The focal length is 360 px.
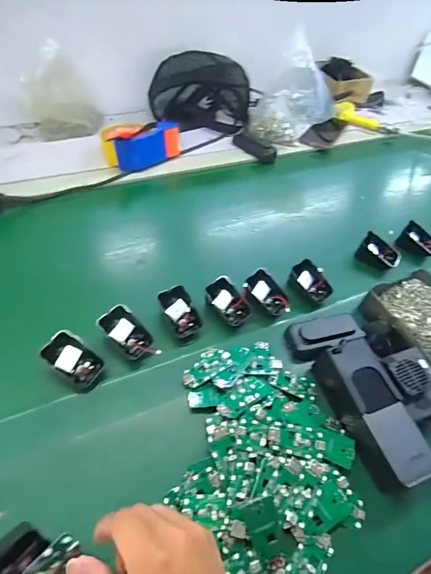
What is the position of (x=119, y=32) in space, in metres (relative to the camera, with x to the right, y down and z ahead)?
(-0.249, -0.662, 0.926)

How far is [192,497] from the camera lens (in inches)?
14.00

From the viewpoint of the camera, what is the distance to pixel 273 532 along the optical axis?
34.0 centimetres

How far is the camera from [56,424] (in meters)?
0.442

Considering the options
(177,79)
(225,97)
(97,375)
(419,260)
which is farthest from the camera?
(225,97)

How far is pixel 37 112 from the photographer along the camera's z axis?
2.337 feet

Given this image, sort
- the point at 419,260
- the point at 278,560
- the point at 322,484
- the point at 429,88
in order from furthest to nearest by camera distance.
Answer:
the point at 429,88 > the point at 419,260 > the point at 322,484 > the point at 278,560

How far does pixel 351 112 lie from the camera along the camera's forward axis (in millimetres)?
934

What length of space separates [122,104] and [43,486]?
38.21 inches

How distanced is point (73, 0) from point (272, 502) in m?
1.077

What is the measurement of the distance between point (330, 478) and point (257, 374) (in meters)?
0.134

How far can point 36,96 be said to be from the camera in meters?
0.694

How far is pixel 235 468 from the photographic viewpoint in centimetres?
36.6

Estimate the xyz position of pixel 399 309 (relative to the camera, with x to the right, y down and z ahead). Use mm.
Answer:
(262, 31, 507)

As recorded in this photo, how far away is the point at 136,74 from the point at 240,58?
297mm

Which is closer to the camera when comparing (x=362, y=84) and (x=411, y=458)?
(x=411, y=458)

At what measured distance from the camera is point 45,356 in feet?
1.356

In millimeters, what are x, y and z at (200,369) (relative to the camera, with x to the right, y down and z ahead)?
(-19, 104, 445)

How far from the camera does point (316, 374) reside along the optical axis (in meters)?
0.453

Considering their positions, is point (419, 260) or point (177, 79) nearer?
point (419, 260)

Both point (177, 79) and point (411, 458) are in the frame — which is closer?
point (411, 458)

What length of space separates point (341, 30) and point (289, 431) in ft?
4.289

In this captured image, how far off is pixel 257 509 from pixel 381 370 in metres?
0.206
